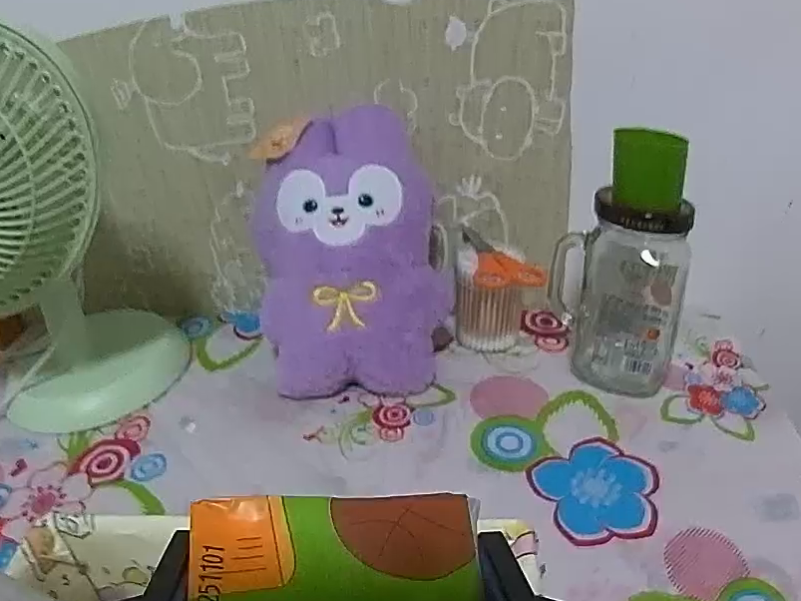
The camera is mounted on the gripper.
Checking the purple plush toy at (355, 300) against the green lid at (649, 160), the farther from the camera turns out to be the purple plush toy.
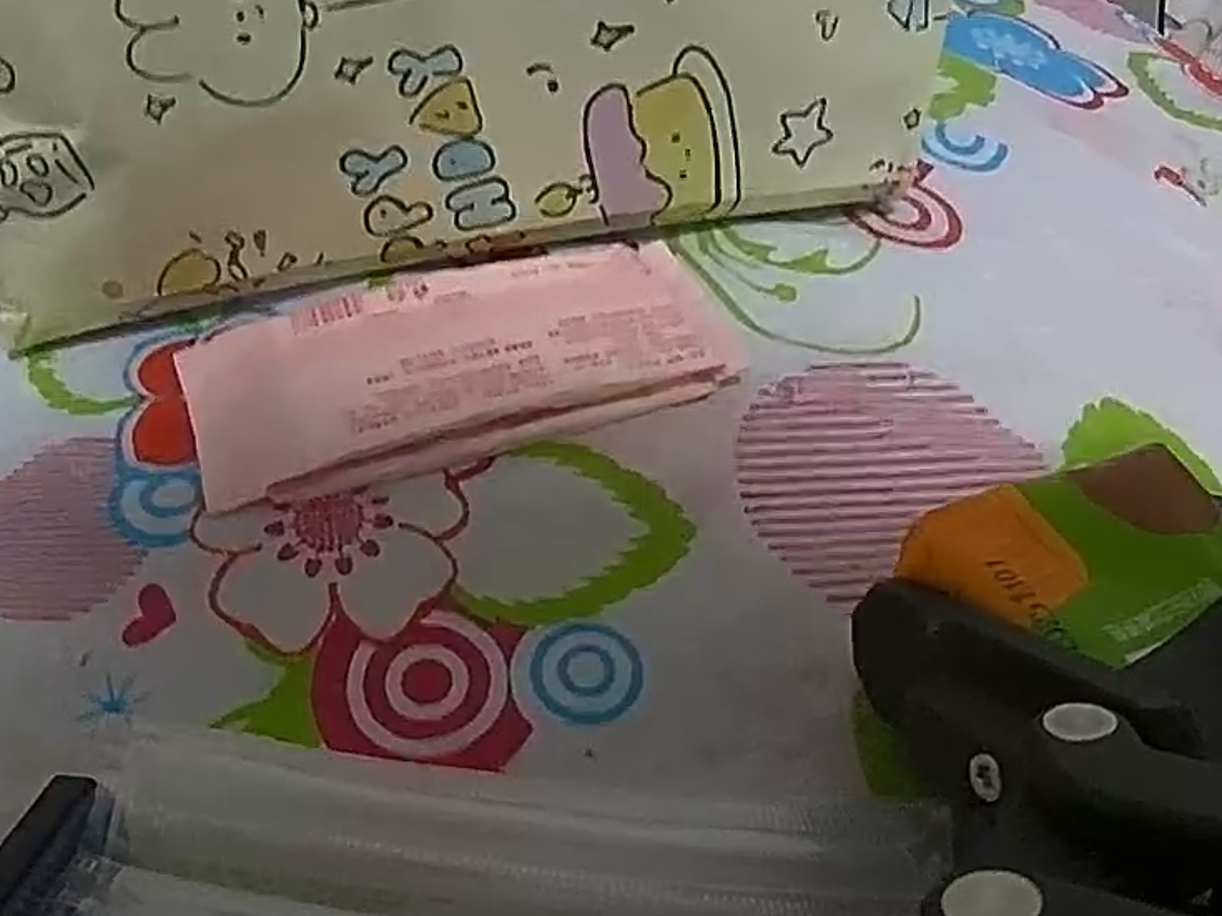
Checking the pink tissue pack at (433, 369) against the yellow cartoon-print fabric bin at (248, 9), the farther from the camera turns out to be the pink tissue pack.
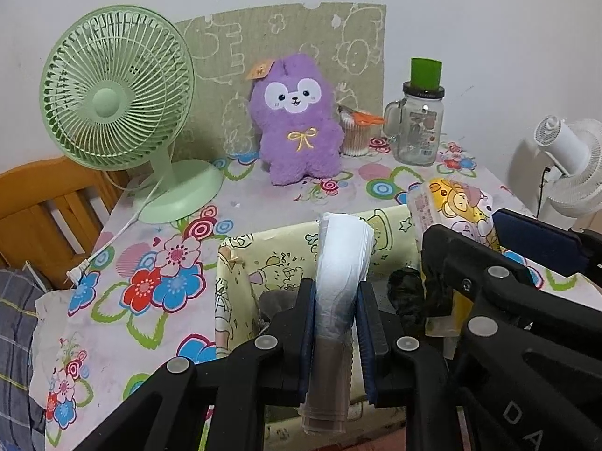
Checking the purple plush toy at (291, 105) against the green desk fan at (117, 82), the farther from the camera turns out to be the purple plush toy.
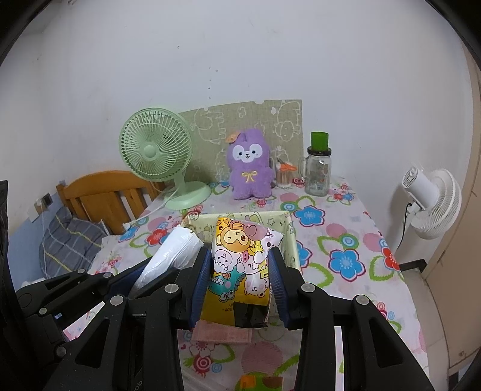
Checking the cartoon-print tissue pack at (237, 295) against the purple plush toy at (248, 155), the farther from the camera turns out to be the purple plush toy.
